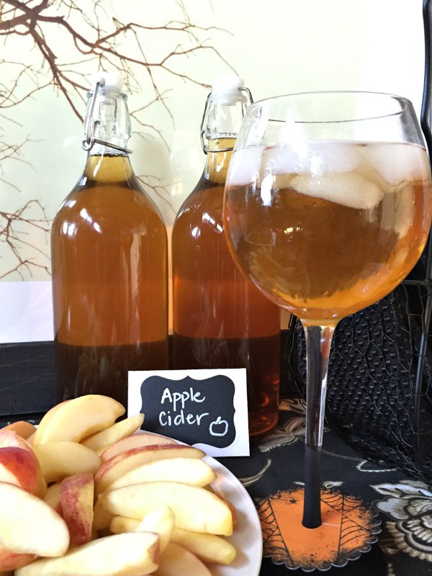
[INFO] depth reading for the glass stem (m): 0.44
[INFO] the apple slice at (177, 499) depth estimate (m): 0.40
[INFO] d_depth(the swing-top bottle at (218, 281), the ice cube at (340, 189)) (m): 0.22
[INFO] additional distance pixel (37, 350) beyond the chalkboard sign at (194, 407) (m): 0.12
